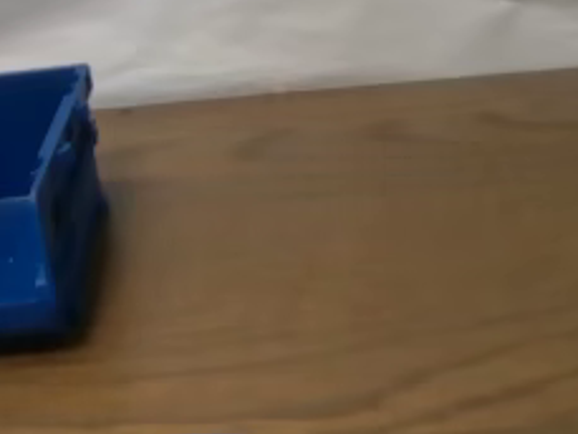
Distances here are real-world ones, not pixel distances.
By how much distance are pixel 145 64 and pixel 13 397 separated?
0.29m

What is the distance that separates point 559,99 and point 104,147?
1.027ft

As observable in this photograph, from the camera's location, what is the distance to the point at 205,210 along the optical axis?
1.576 feet

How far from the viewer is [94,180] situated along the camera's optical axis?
17.47 inches

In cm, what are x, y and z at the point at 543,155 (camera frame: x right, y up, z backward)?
(15.7, 3.8, -50.6)

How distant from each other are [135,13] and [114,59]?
0.04 metres

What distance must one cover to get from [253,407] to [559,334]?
139 mm

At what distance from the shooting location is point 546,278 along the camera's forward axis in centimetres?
40.1

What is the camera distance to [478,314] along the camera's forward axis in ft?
1.26

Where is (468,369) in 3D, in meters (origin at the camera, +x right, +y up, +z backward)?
(0.076, -0.065, -0.353)

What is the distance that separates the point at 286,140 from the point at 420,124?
9.0 cm

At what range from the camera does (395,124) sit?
554 millimetres

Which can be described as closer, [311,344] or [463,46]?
[311,344]

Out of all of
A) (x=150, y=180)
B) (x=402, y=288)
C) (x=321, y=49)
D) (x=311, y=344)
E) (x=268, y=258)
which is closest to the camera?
(x=311, y=344)

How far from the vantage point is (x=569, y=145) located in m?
0.51

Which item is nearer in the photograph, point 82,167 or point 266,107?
point 82,167

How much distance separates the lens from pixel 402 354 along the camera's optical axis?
1.192 ft

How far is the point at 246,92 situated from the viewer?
0.60 meters

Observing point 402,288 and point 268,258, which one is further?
point 268,258

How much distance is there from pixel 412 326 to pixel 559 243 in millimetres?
103

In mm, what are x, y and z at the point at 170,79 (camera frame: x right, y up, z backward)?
(-85, 99, -594)

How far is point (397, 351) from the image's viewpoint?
36.5 centimetres

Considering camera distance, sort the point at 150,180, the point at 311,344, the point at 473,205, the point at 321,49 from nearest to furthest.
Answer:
1. the point at 311,344
2. the point at 473,205
3. the point at 150,180
4. the point at 321,49
